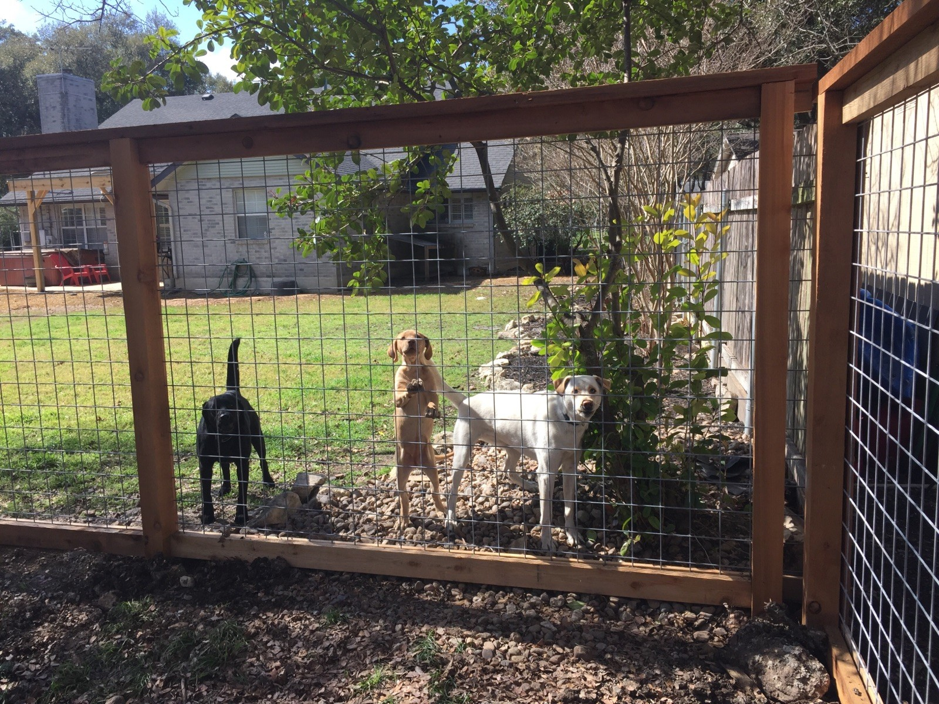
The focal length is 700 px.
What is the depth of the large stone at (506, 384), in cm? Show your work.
Edges: (492, 383), (521, 384)
True size: about 30.6 cm
Size in pixels = sqrt((521 - 492)^2 + (384 - 383)^2) = 29 px
Depth = focal length * true size / size in pixels = 700 * 30.6 / 29 = 738.6 cm
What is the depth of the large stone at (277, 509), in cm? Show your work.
Edges: (252, 527), (291, 491)
True size: about 33.1 cm
Size in pixels = sqrt((291 - 252)^2 + (527 - 491)^2) = 53 px
Depth = focal length * true size / size in pixels = 700 * 33.1 / 53 = 437.2 cm
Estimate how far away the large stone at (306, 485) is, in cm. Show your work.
Edges: (326, 476), (300, 501)
True size: about 23.8 cm
Size in pixels = sqrt((326 - 300)^2 + (501 - 476)^2) = 36 px
Depth = focal length * true size / size in pixels = 700 * 23.8 / 36 = 462.8 cm
